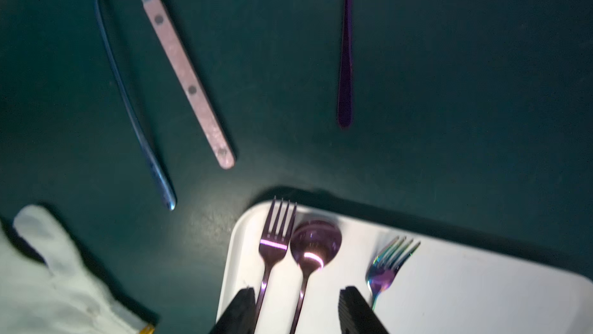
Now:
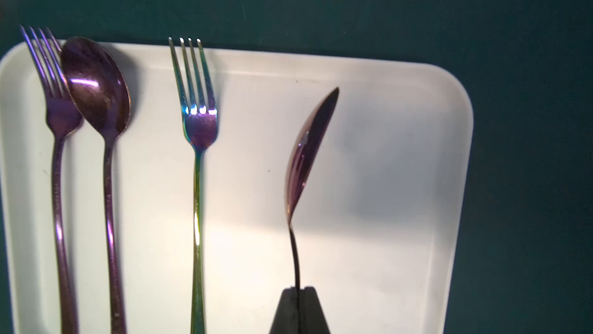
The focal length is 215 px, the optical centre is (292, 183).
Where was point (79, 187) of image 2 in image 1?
[270, 300]
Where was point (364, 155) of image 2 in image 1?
[501, 318]
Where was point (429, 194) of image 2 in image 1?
out of view
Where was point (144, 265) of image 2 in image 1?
out of view
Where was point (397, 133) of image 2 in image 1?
[533, 307]
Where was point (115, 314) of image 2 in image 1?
out of view
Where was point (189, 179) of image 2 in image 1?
hidden
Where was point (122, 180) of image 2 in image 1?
[305, 302]
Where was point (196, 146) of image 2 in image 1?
[373, 290]
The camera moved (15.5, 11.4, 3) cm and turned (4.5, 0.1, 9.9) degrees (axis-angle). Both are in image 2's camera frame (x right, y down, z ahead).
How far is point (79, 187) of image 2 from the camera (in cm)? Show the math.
Same point in image 1: (270, 300)
Lens distortion: small, but non-square pixels can throw off triangulation
Depth: about 15.8 cm
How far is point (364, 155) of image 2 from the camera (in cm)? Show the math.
Same point in image 1: (501, 318)
Lens distortion: small, but non-square pixels can throw off triangulation
Depth: about 15.7 cm
